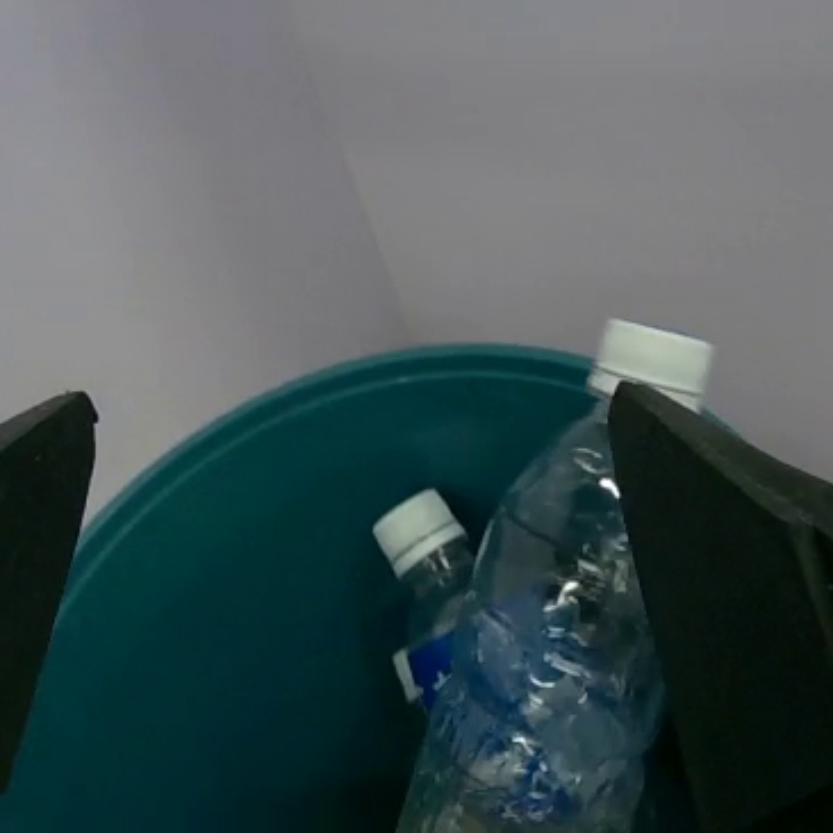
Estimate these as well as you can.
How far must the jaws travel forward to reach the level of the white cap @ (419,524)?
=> Still 6.8 centimeters.
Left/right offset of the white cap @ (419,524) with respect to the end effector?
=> 2.0 centimeters right or so.
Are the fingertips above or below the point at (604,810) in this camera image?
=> In the camera image, the fingertips are above the point at (604,810).
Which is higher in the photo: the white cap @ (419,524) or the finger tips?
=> The finger tips are higher in the photo.
